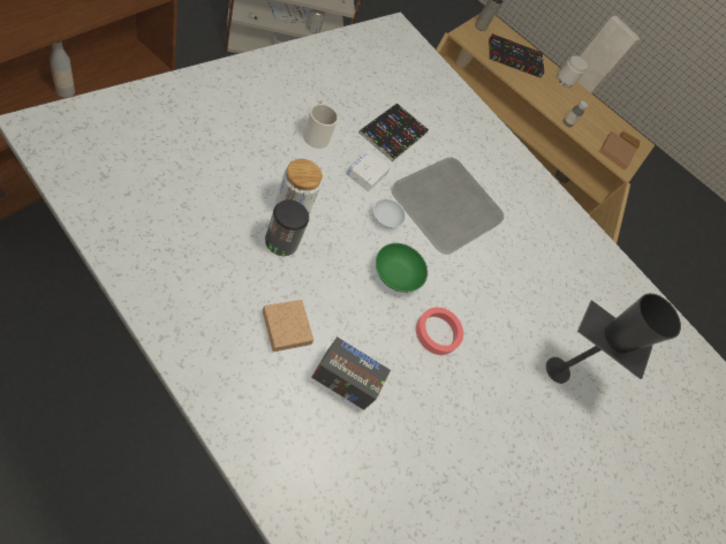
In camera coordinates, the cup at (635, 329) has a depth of 1.00m.
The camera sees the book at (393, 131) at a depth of 1.44m.
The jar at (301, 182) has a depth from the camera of 1.12m.
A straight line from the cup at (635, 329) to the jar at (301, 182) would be 0.70m long.
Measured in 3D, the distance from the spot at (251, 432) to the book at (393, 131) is 0.85m.
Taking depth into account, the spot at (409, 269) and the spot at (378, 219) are 0.14m apart.
